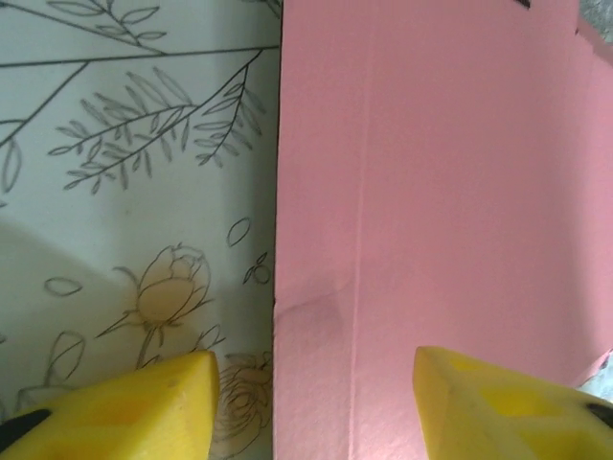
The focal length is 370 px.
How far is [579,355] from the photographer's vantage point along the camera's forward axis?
254 mm

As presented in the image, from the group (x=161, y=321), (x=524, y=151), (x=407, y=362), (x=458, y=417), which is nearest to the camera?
(x=458, y=417)

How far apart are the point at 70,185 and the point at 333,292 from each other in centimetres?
6.7

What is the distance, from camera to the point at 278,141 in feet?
0.32

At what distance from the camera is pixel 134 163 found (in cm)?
8.0

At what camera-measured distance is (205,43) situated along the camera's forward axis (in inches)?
3.37

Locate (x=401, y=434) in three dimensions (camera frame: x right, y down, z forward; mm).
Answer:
(33, 72, 131)

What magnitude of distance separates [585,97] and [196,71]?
0.20 metres

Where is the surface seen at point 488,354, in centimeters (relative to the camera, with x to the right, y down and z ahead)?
(8.0, 5.5, 16.5)

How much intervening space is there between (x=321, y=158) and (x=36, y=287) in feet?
0.22

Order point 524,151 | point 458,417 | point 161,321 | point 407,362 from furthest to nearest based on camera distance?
point 524,151 → point 407,362 → point 161,321 → point 458,417

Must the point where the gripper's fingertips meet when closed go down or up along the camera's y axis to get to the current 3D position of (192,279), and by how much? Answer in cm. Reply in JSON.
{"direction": "up", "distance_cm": 2.3}

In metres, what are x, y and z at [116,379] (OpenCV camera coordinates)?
(-0.043, 0.033, 0.082)

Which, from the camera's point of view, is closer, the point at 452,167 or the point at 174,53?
the point at 174,53

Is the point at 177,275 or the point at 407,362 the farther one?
the point at 407,362

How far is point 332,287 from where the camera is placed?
0.338 ft

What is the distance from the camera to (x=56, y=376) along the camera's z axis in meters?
0.07

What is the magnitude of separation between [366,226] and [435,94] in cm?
5.2

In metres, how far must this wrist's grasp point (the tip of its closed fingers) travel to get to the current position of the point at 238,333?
0.02

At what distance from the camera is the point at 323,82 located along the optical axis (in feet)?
0.31

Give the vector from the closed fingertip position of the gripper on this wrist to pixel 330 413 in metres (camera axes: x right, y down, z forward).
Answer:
(0.004, 0.019, 0.014)

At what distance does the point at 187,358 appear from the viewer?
0.08 metres

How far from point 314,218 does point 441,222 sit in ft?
0.18

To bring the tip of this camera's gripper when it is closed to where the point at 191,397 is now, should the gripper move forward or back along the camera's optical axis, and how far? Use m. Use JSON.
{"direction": "back", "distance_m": 0.022}

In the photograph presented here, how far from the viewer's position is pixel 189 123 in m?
0.09

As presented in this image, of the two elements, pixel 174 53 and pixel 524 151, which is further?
pixel 524 151
